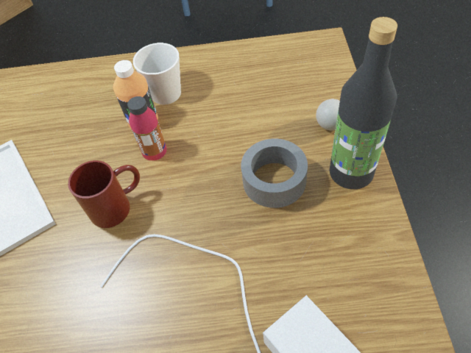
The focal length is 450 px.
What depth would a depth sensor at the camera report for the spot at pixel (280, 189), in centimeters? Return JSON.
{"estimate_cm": 72.0}
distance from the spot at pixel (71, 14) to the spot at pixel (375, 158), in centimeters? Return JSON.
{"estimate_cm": 192.1}
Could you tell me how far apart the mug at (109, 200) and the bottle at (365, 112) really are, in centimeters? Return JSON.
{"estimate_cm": 40.3}
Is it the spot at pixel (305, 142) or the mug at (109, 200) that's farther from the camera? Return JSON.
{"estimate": "spot at pixel (305, 142)"}
